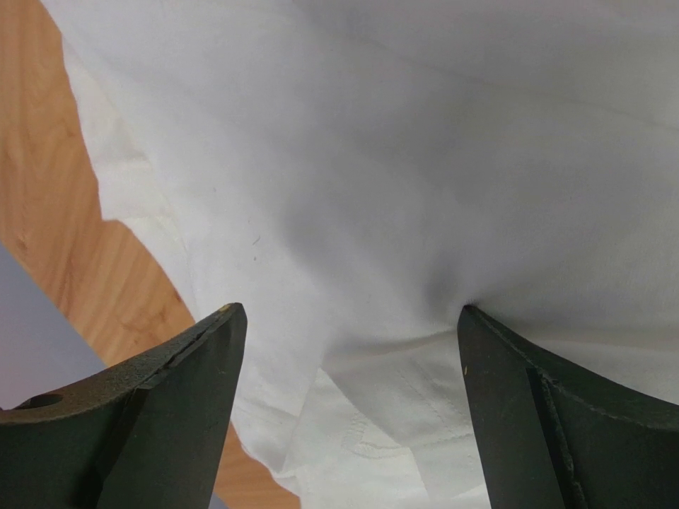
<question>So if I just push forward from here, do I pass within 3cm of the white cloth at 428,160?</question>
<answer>No.</answer>
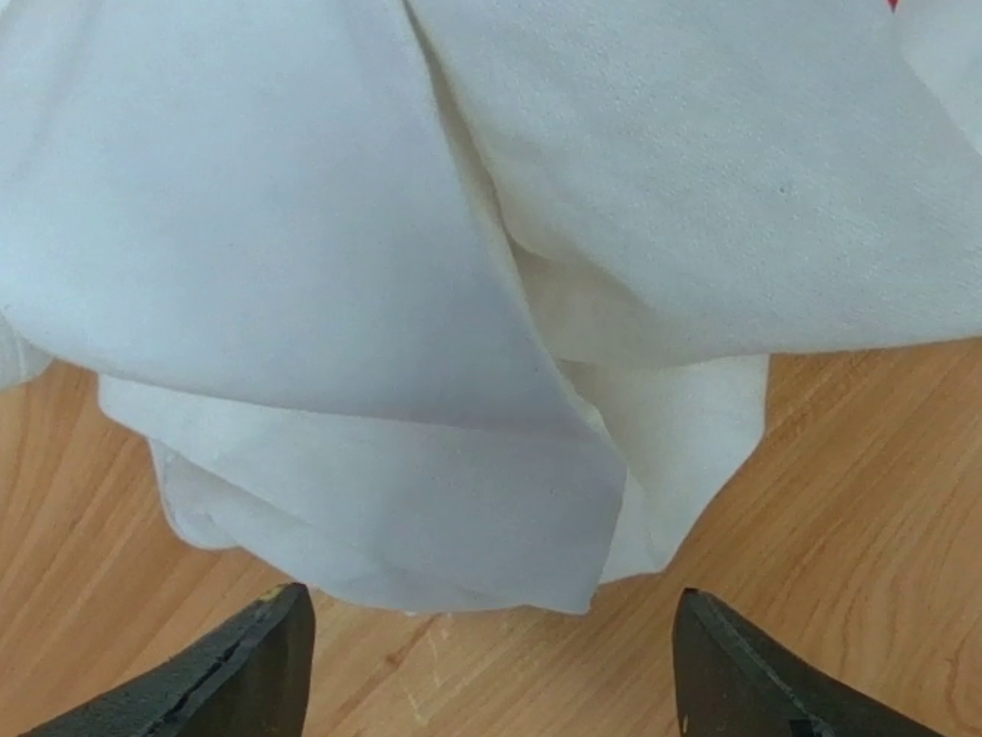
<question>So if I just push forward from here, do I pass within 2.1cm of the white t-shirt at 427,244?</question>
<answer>No.</answer>
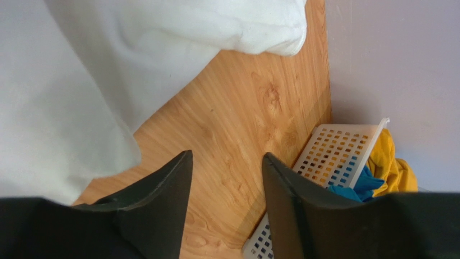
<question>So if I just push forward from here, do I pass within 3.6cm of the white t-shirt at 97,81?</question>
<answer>No.</answer>
